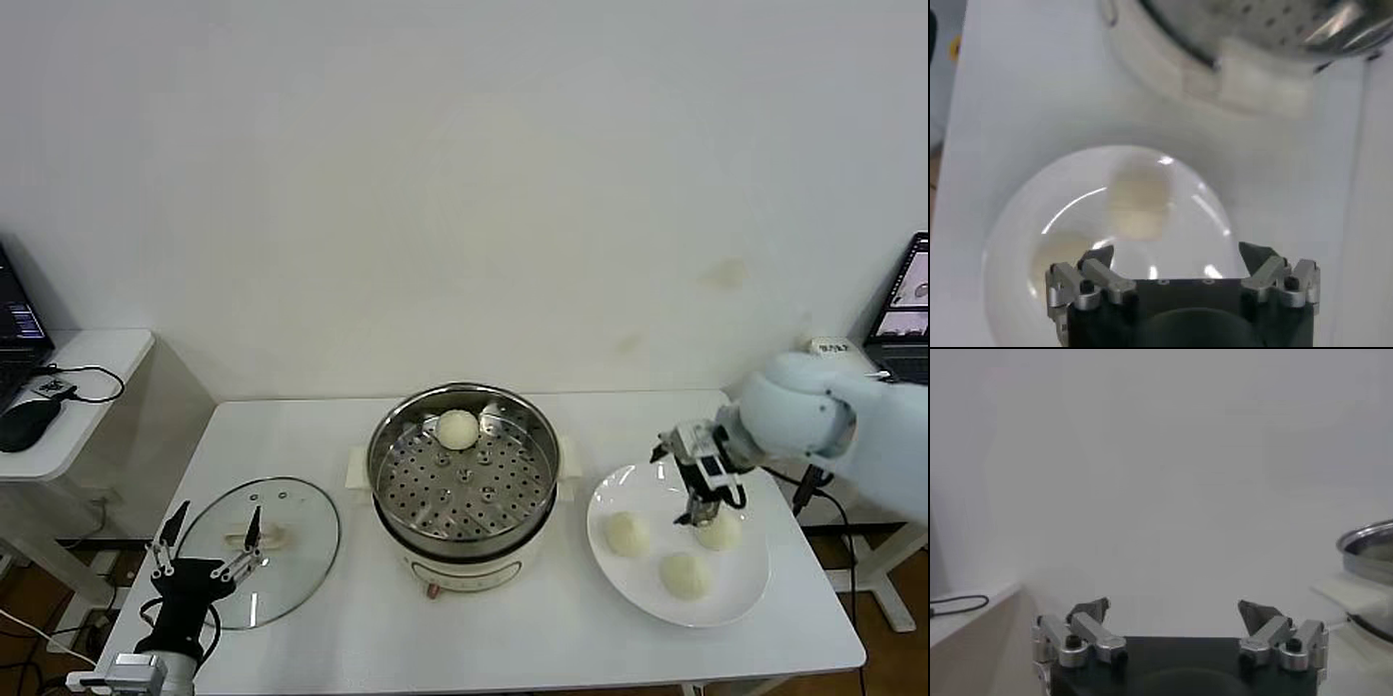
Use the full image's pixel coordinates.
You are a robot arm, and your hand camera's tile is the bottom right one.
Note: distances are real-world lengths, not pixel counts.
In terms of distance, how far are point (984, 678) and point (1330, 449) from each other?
821mm

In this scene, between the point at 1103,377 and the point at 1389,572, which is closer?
the point at 1389,572

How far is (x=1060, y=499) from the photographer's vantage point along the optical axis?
2.107 ft

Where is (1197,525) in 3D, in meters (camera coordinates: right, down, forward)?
(0.069, 0.006, 0.636)

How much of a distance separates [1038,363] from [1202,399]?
1.030ft

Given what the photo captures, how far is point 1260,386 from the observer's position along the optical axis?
610mm

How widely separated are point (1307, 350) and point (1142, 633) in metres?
0.614

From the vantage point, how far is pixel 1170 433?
0.624 metres

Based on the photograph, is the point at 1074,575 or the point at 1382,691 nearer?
the point at 1382,691

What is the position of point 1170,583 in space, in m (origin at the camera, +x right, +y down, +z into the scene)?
(0.018, 0.118, 0.648)

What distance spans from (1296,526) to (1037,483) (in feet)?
1.639

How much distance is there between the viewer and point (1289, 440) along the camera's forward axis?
615 millimetres

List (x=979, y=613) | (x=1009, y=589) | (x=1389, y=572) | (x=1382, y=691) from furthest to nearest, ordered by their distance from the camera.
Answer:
(x=1009, y=589) > (x=979, y=613) > (x=1382, y=691) > (x=1389, y=572)

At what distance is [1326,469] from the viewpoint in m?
0.616

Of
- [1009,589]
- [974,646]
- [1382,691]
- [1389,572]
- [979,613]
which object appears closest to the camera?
[1389,572]

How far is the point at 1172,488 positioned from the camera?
63.2 centimetres

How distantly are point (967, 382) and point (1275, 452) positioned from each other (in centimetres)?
59.4

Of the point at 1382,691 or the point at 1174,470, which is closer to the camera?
the point at 1382,691

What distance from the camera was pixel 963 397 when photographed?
0.634 m

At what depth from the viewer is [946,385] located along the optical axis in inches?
24.91

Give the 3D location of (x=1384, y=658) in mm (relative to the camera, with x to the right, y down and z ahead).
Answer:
(200, 121, 297)

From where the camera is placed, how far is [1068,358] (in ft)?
2.038

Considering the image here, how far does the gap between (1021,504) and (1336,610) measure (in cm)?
64.1
